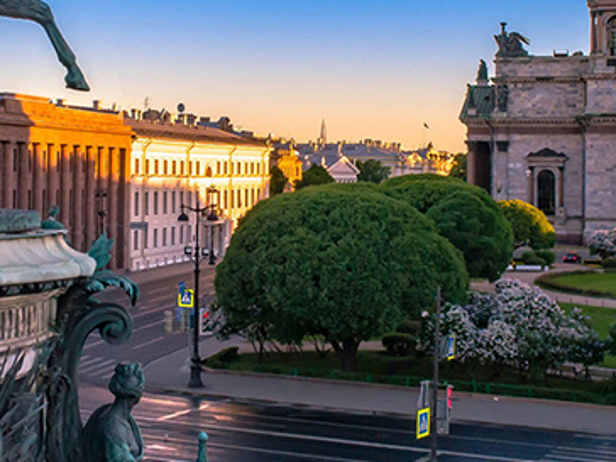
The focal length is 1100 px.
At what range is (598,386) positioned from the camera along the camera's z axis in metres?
39.5

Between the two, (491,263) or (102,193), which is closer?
(491,263)

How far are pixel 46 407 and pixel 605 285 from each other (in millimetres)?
62940

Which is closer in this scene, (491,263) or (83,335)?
(83,335)

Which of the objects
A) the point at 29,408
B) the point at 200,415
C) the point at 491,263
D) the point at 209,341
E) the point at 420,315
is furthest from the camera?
the point at 491,263

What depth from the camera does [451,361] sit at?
42318mm

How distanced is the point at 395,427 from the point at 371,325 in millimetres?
5634

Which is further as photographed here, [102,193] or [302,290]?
[102,193]

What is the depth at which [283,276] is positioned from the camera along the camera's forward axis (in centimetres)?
3898

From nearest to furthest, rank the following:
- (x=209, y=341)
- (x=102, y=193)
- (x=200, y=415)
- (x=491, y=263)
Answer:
(x=200, y=415) → (x=209, y=341) → (x=491, y=263) → (x=102, y=193)

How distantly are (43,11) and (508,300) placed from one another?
32258mm

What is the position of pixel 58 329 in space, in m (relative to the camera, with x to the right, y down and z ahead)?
(-1.80, 0.70, 8.06)

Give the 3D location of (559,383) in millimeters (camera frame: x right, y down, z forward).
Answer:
(9054, 5441, 40062)

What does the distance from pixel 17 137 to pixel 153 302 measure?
40.3 feet

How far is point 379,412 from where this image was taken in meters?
35.9

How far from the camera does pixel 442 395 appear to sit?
3297 centimetres

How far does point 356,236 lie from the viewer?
39.4 meters

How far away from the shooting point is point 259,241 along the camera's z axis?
4029 centimetres

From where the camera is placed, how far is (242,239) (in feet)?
135

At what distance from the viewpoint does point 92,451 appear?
8.09 meters

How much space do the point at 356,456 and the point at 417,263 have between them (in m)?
11.2

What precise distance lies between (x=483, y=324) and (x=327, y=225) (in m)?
6.85

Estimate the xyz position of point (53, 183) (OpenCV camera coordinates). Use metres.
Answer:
(-15.85, -2.99, 68.53)
